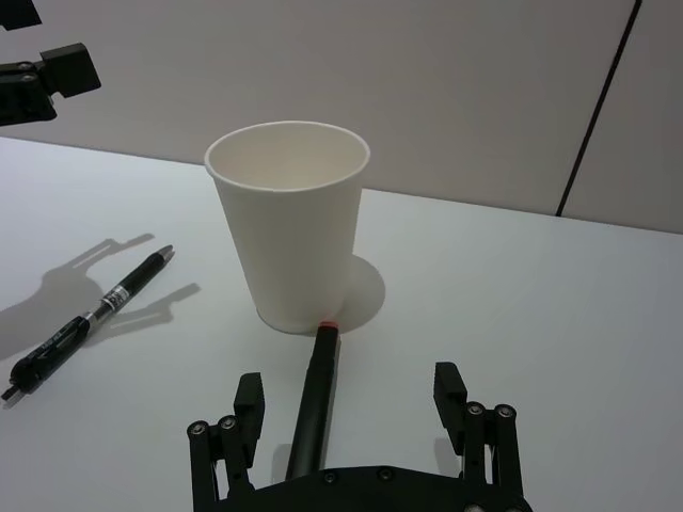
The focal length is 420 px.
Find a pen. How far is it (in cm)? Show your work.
Position in the image: (312, 400)
Endpoints: (301, 400), (332, 406)
Apparent size = √((332 − 301)² + (406 − 400)²) = 32 px
True size ≈ 1.6 cm
Distance = focal length × true size / apparent size = 420 × 1.6 / 32 = 21.0 cm
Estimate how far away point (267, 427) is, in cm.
22.3
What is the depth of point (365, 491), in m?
0.104
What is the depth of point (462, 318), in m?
0.285
